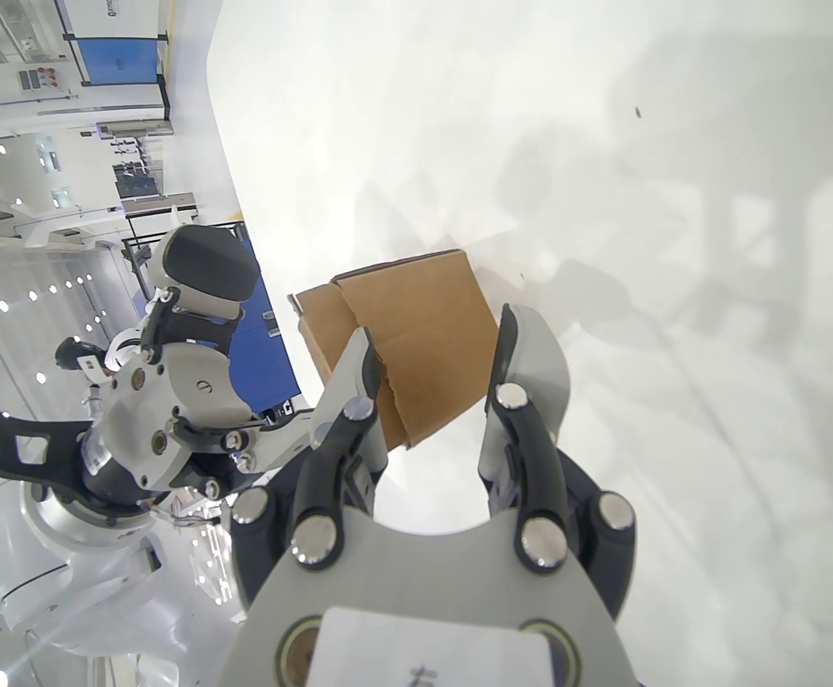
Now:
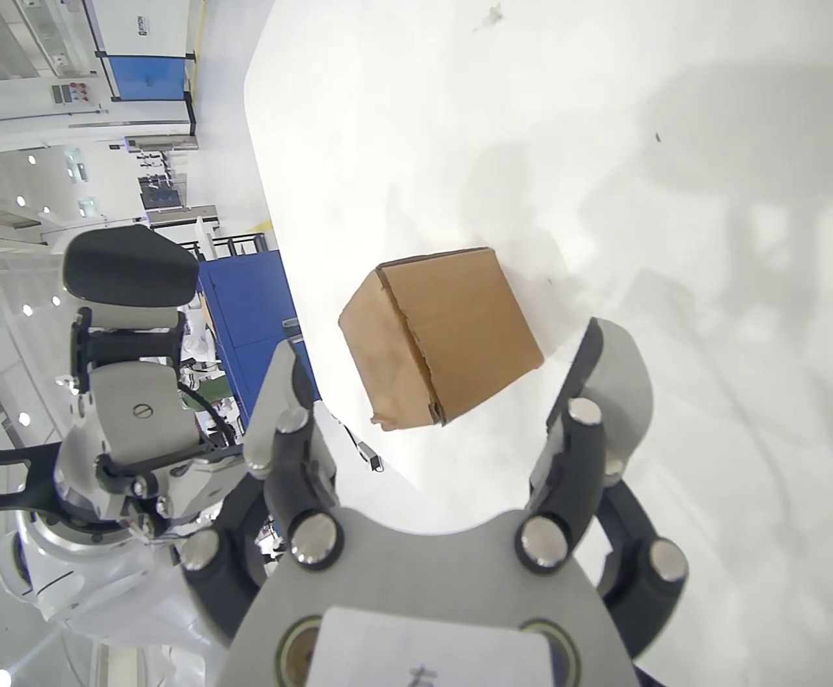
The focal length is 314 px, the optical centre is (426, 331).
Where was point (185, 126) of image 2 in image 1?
[158, 110]
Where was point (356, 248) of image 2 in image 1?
[327, 239]
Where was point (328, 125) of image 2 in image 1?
[293, 108]
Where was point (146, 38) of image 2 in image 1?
[116, 19]
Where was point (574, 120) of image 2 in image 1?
[544, 100]
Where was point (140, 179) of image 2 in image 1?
[115, 167]
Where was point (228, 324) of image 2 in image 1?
hidden
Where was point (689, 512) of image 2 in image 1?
[664, 517]
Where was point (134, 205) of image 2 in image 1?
[109, 194]
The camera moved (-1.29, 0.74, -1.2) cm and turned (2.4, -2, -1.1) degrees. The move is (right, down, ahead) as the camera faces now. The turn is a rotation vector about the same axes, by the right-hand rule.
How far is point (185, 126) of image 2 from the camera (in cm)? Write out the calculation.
Match in image 1: (158, 110)
Lens distortion: too large to triangulate
Depth by eye ≈ 431.3 cm
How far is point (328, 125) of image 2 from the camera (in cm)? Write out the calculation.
Match in image 1: (293, 108)
Lens distortion: too large to triangulate
Depth by eye ≈ 31.0 cm
